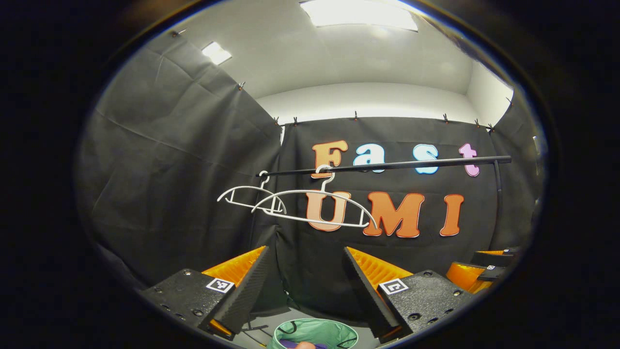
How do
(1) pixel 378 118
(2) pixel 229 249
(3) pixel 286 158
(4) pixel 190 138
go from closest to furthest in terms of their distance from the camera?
1. (4) pixel 190 138
2. (2) pixel 229 249
3. (1) pixel 378 118
4. (3) pixel 286 158

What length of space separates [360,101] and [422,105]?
0.94 m

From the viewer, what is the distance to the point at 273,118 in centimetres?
137.5

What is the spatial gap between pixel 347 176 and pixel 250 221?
74.0 centimetres

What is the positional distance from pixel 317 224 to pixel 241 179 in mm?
595

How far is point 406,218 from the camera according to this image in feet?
2.37

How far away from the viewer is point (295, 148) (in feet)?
4.26

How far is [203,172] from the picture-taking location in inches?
25.86

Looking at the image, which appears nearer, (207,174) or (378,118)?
(207,174)

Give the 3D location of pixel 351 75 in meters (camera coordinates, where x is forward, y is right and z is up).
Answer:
(1.831, 0.654, 1.753)

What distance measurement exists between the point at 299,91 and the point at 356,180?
7.295 ft

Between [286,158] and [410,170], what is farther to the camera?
[286,158]

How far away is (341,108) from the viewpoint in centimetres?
199.6

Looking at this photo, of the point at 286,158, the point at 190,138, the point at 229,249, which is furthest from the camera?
the point at 286,158

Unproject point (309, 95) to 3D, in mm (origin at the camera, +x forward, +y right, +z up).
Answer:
(2216, 1, 1503)

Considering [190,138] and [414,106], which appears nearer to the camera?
[190,138]

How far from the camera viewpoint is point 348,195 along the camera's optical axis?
0.93 m

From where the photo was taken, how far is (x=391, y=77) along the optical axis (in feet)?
5.39

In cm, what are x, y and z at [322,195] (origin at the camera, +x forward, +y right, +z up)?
(101.8, 8.7, -14.6)

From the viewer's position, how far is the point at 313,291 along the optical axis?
32.68 inches

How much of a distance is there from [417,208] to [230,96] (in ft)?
4.54

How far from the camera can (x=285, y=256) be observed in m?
1.02

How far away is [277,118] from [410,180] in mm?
1297
